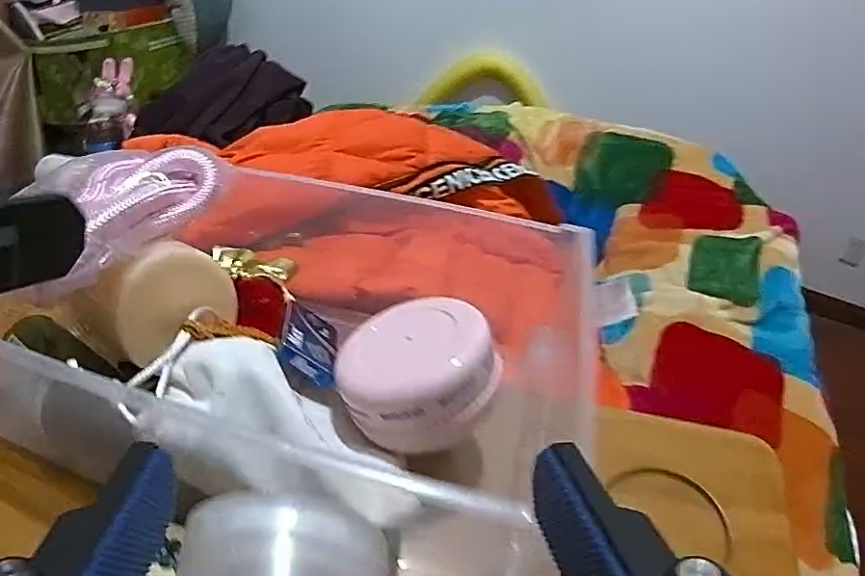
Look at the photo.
> Suppose the image is rotated 180 degrees. Which of the white round jar at (283, 574) or the pink round jar at (423, 377) would end up nearer the top edge?
the white round jar
> A crop window is centered on the pink round jar at (423, 377). To re-center it on the white cloth pouch at (245, 405), which way should it slide, right or left?
left
> In a mirror-image copy of this picture, where would the white round jar at (283, 574) be relative to the pink round jar at (423, 377): right or left?
right
